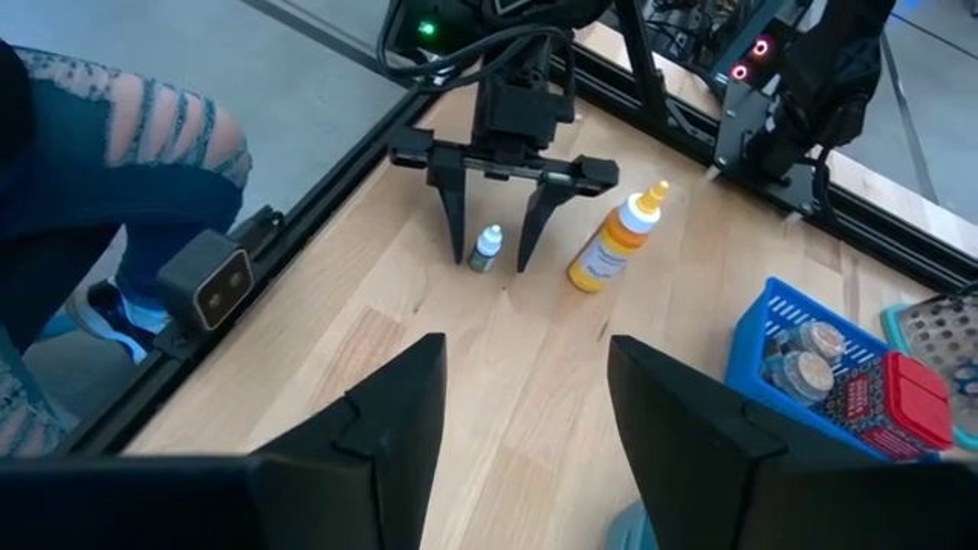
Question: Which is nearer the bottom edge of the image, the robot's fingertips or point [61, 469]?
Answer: Point [61, 469] is nearer the bottom of the image than the robot's fingertips.

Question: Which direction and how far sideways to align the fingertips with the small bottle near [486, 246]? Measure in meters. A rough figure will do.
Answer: Around 0.01 m left.

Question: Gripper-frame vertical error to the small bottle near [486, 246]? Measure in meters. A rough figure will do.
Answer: The gripper should go 0.06 m down.

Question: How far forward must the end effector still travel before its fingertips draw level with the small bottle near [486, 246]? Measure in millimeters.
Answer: 265 mm or so.

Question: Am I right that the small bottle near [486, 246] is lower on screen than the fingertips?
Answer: No.

